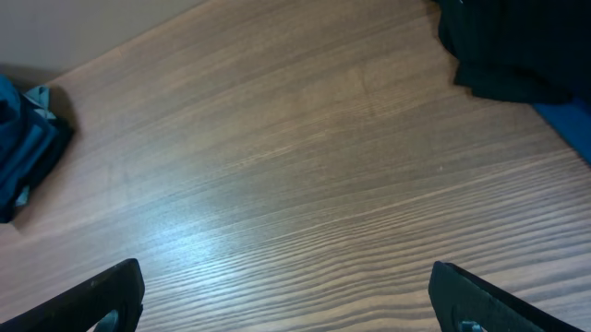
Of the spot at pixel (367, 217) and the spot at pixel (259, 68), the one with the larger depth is the spot at pixel (259, 68).
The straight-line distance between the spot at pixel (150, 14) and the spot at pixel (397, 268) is 64.6 cm.
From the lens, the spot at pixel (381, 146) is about 41.7 cm away.
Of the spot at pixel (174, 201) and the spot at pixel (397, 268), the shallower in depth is the spot at pixel (397, 268).
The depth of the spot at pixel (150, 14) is 60.1 cm.
